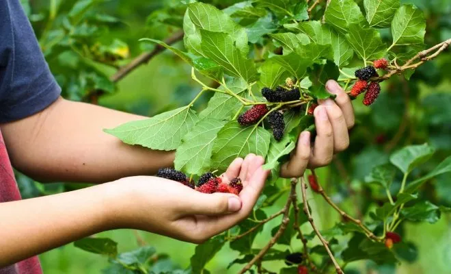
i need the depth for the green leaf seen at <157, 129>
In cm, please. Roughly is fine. Its depth is about 98cm.
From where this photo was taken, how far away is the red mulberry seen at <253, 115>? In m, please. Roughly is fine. That's 0.93m.
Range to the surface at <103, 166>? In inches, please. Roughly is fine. 41in, roughly.
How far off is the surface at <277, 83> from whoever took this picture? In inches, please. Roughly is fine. It's 36in away.
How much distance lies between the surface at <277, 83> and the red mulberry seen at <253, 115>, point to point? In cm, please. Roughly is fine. Just about 4cm.
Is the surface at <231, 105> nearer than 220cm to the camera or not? yes
